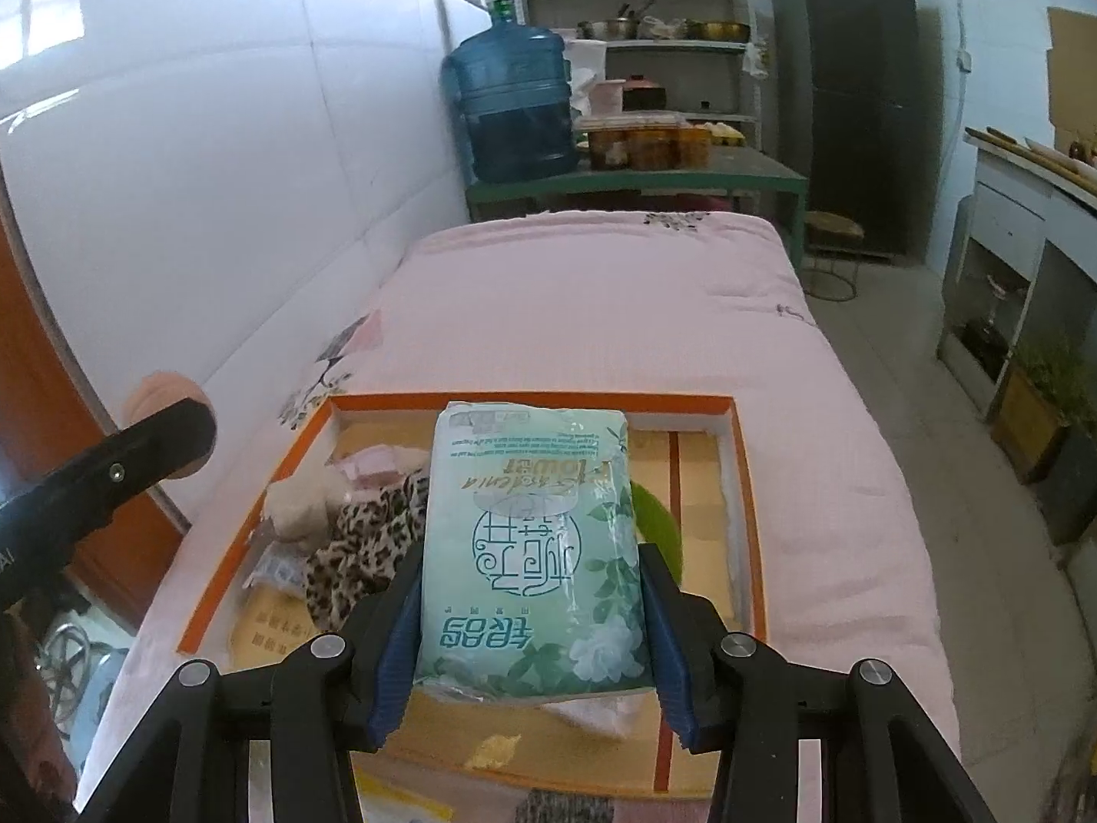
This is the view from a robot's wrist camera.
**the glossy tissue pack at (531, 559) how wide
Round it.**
5 centimeters

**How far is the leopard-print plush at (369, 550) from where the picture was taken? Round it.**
20 centimeters

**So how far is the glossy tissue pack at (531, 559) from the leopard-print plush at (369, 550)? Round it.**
13 centimeters

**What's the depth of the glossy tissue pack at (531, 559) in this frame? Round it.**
10 centimeters

